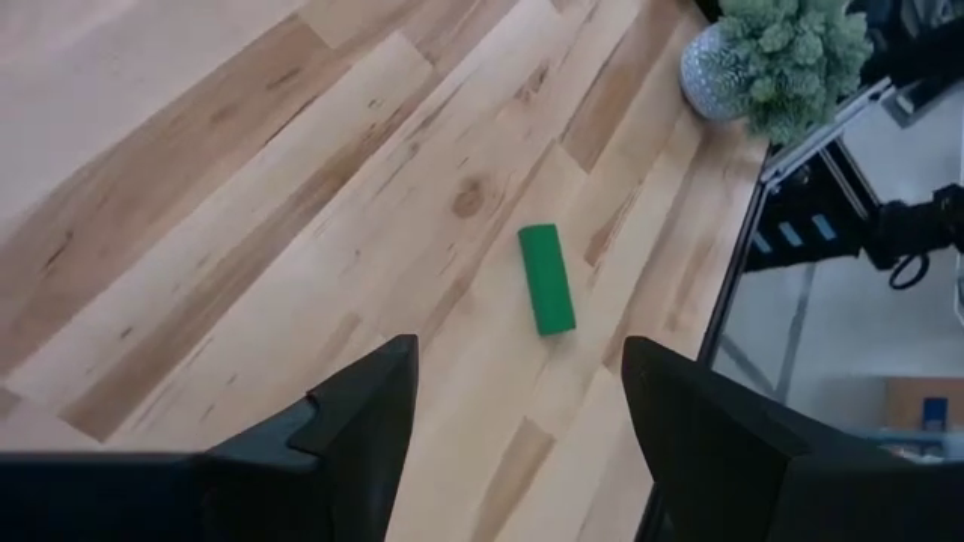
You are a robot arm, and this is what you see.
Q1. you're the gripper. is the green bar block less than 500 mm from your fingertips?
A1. yes

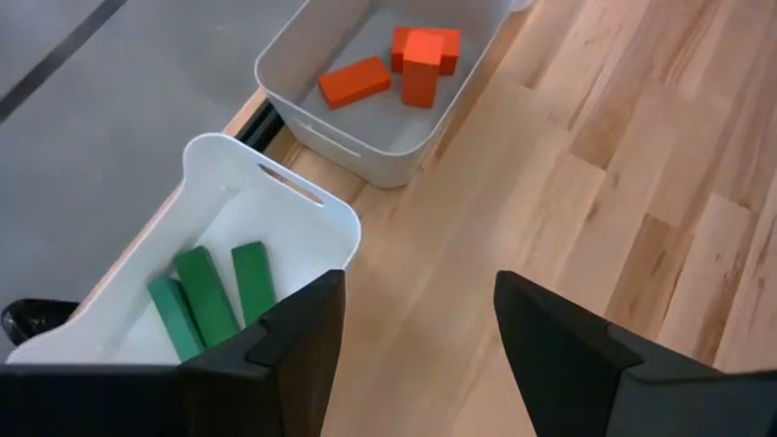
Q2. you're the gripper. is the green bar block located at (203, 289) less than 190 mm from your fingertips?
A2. no

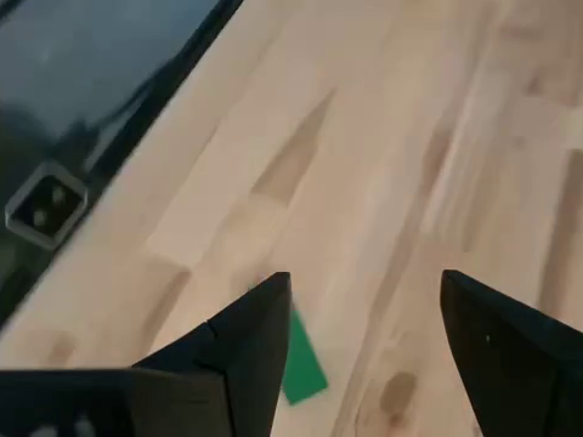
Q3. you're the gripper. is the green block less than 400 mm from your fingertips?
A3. yes

